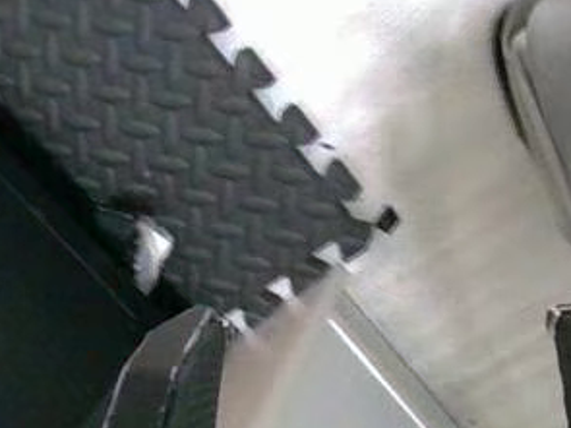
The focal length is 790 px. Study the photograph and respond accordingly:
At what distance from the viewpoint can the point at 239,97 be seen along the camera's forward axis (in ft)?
1.888

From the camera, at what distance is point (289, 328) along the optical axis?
579 millimetres

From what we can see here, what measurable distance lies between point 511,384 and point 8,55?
462mm

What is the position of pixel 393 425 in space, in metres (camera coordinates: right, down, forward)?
(0.082, 0.159, 0.587)

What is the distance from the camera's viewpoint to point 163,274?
61.5cm

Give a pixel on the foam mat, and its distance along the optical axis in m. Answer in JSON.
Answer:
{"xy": [82, 43], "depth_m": 0.576}

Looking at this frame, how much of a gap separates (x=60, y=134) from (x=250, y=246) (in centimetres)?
16.1

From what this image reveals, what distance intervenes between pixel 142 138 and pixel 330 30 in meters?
0.157

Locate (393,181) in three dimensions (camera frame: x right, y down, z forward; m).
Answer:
(0.082, -0.024, 0.591)

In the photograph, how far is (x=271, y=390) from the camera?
510 millimetres

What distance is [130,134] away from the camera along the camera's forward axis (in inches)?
23.31

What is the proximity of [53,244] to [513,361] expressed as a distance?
1.198 ft

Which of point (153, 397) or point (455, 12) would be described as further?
point (455, 12)

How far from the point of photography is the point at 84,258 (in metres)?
0.552

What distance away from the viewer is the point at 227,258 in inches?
24.06

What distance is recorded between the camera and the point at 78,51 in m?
0.578

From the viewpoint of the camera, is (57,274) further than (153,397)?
Yes
